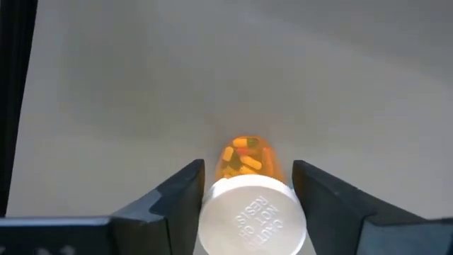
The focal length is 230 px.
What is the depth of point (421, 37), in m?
0.128
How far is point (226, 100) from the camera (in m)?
0.146
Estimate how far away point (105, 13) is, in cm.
13.6
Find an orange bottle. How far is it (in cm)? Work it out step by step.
Position in the image: (249, 202)
Edge pixels: (205, 195), (295, 195)
Span in pixels = 295 - 205 = 90 px
Real span ≈ 3.5 cm
Distance = focal length · real span / span in pixels = 230 · 3.5 / 90 = 8.9 cm
